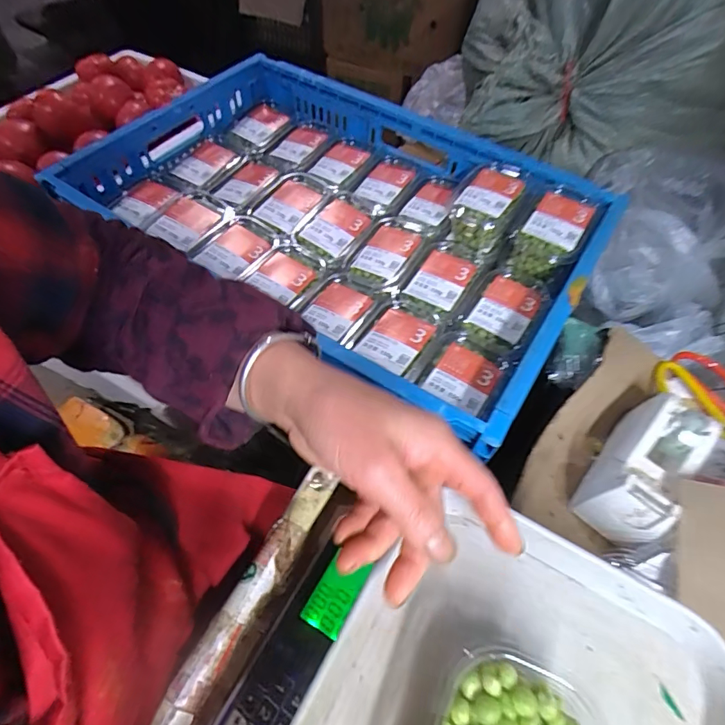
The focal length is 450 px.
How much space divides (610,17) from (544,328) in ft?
1.410

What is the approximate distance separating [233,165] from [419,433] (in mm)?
607

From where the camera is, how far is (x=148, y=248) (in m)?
0.320

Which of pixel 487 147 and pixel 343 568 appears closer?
pixel 343 568

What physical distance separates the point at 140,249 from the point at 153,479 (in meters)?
0.213

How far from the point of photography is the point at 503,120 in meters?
0.619

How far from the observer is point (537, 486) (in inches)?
16.49

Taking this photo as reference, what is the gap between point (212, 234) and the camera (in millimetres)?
578

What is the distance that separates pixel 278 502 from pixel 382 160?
52.3cm

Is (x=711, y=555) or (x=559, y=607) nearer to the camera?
(x=559, y=607)

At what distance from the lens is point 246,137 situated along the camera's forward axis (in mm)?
713

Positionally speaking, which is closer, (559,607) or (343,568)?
(343,568)

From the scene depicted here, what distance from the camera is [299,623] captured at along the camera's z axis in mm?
319

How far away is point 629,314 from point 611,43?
343 mm

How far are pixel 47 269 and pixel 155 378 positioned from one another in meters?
0.086

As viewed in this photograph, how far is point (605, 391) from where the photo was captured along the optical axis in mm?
452

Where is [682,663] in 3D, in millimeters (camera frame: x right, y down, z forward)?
(190, 178, 265)

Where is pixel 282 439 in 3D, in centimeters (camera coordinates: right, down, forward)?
(-13.3, 12.9, 74.9)

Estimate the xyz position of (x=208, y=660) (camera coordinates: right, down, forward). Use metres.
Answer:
(-0.110, 0.213, 0.321)

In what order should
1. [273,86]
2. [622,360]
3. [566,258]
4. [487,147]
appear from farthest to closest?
[273,86] → [487,147] → [566,258] → [622,360]

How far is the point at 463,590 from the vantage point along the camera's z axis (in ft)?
0.937

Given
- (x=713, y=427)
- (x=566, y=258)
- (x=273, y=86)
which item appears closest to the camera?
(x=713, y=427)

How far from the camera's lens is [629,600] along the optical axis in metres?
0.279
